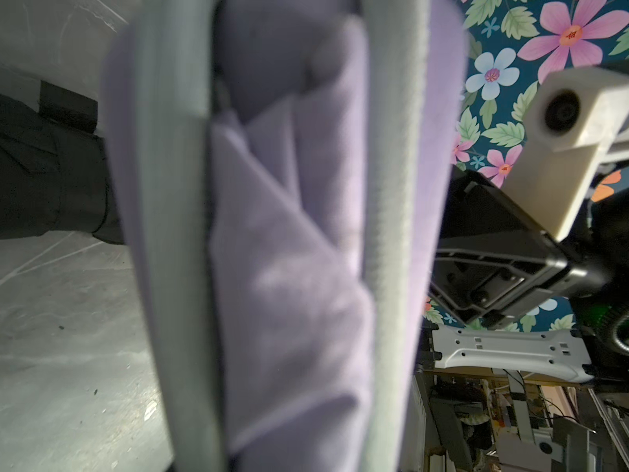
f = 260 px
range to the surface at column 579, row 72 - 14.3 centimeters
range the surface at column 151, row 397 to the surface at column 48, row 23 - 29.1 centimeters
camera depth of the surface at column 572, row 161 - 16.2 centimeters
